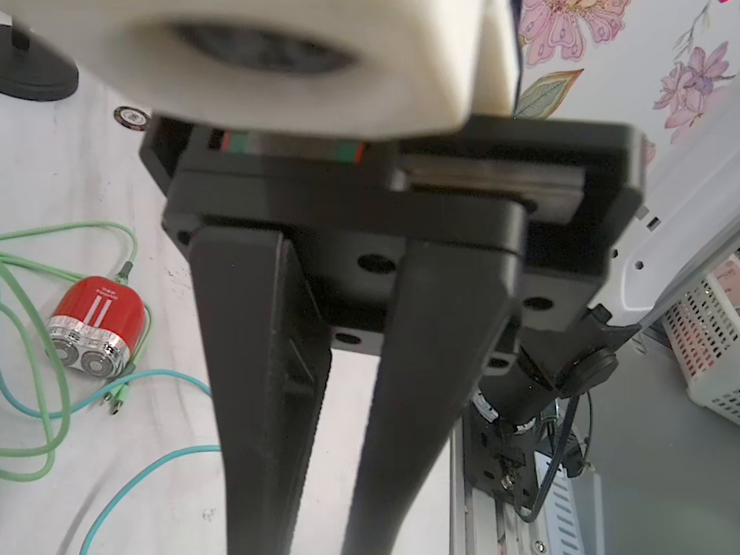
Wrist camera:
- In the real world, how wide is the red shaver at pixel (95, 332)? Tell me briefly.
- About 2.3 in across.
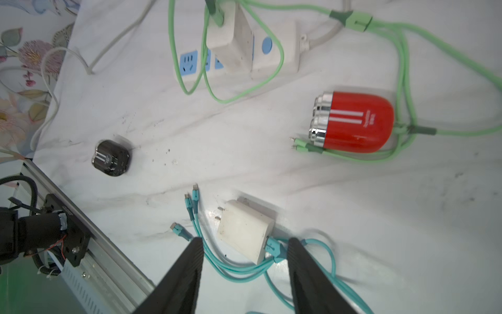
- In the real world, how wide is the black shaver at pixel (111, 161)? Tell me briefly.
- About 2.9 in across.
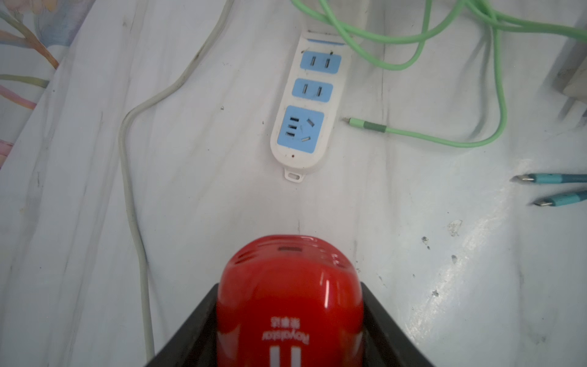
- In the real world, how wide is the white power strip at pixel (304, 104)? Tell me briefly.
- About 1.9 in across.
